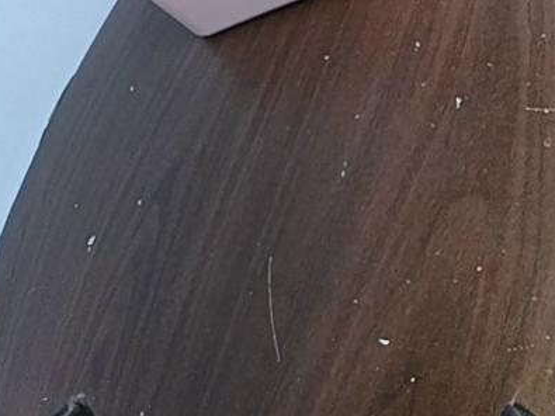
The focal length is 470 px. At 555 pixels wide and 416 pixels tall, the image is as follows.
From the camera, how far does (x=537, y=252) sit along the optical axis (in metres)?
0.176

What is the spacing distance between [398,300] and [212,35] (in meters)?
0.256

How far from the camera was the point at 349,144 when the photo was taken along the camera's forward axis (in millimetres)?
247

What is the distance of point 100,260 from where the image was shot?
325 mm

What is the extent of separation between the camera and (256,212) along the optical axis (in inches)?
10.39

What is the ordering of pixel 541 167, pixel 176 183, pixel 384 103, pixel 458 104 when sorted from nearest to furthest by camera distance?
pixel 541 167 < pixel 458 104 < pixel 384 103 < pixel 176 183

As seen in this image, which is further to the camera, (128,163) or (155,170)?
(128,163)

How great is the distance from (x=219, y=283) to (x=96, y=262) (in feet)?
0.401

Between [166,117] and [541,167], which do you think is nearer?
[541,167]

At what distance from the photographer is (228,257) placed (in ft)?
0.861

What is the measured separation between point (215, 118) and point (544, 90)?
20.5 cm

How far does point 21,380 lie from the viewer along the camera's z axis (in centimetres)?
33.2

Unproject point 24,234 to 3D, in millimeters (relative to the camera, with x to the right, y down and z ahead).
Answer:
(-241, 26, 408)

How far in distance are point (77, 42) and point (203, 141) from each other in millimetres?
280

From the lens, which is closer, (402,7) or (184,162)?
(402,7)

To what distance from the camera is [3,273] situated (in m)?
0.407

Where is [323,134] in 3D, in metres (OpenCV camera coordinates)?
(0.026, -0.041, 0.259)

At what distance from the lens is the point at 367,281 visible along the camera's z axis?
8.42 inches

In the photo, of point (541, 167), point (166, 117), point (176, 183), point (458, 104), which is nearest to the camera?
point (541, 167)

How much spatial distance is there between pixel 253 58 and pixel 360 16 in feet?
0.265

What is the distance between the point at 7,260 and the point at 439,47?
16.38 inches

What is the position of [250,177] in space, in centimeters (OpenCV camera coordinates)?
(-1.6, -1.8, 27.6)

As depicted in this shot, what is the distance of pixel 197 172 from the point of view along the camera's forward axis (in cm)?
30.3
